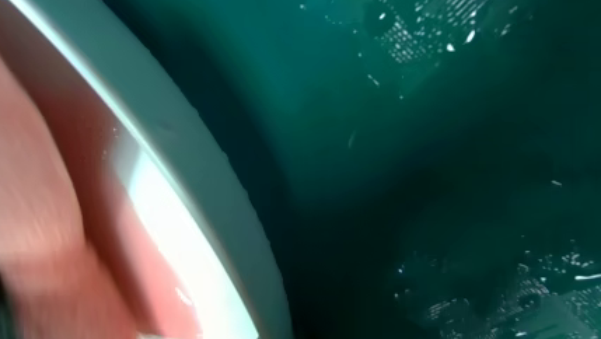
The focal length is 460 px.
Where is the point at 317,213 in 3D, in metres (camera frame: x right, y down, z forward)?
(0.003, 0.008, 0.080)

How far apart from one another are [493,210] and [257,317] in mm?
42

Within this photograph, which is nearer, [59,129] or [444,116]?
[444,116]

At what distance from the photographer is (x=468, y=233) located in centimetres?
7.0

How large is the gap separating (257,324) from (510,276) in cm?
4.2

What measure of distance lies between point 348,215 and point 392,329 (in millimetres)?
26

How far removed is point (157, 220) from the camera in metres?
0.097

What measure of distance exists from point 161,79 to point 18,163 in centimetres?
5.1

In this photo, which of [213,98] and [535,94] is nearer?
[535,94]

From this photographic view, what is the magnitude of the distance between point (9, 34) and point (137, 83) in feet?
0.123

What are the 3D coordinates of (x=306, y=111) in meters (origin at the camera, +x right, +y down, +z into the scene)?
(0.001, -0.009, 0.072)

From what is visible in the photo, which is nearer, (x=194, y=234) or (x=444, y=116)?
(x=444, y=116)

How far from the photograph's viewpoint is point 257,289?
7.8cm

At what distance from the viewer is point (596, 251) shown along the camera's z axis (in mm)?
64

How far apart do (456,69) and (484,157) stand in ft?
0.043

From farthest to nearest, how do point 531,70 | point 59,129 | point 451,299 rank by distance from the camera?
point 59,129, point 451,299, point 531,70

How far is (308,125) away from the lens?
0.073 meters

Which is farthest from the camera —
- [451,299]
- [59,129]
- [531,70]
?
[59,129]

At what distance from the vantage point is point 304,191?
0.079 meters

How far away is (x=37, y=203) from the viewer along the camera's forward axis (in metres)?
0.107

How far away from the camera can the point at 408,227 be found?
7.4 cm

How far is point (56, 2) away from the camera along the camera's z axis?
0.074m

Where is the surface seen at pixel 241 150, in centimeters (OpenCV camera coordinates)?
(-1.0, -0.3, 8.1)
